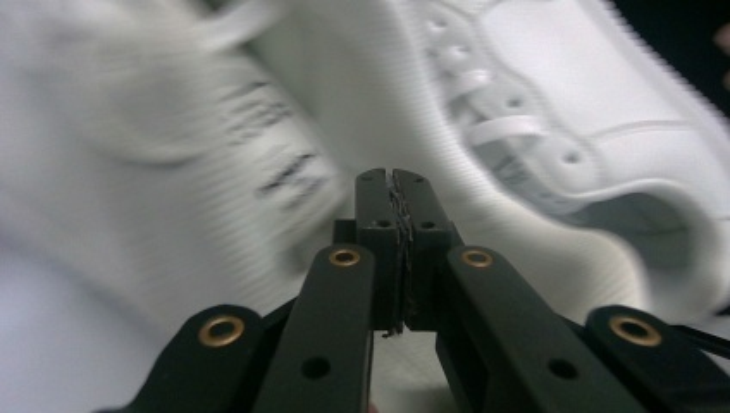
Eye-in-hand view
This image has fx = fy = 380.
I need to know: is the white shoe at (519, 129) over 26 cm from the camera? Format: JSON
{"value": false}
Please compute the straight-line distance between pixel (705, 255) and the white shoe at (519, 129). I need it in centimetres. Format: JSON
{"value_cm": 10}
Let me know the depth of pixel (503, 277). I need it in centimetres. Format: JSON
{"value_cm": 7}
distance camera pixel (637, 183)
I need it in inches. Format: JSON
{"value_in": 6}
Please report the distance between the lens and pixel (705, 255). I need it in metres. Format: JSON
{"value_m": 0.16}
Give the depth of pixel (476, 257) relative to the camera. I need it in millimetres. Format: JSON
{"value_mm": 79}
